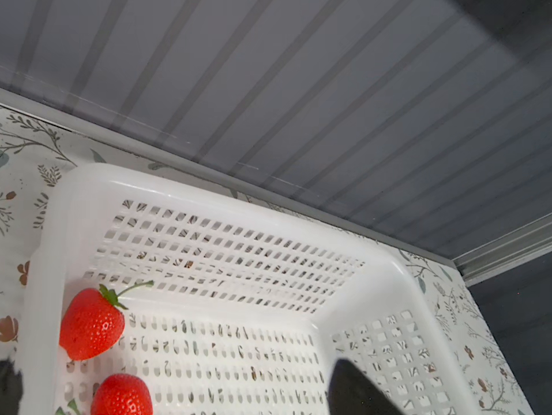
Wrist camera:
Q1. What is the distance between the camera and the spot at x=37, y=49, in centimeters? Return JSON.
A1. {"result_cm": 31.1}

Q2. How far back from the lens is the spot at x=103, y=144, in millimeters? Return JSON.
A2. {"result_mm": 364}

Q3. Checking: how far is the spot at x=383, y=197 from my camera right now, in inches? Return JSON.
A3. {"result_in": 25.3}

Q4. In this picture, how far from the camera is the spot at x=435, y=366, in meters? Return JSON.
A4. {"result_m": 0.383}

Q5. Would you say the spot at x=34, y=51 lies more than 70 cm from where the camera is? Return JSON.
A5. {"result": false}

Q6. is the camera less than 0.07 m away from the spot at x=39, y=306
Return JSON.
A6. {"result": false}

